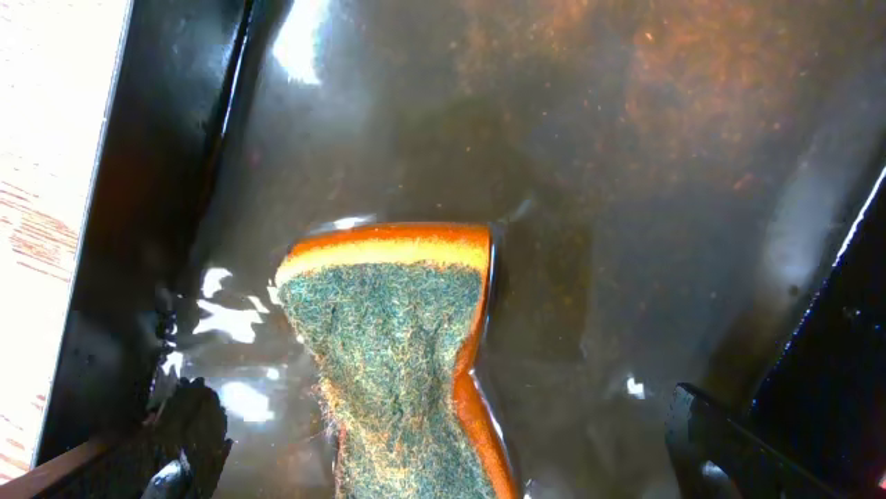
(1) Per the end effector's camera, does it need to go up or down to point at the sponge?
Solution: up
(2) how much left or right till im lined up with the sponge
(in millimeters)
Solution: 14 left
(3) In the direction the gripper is pointing, how far off is the sponge, in millimeters? Just the number.
Solution: 21
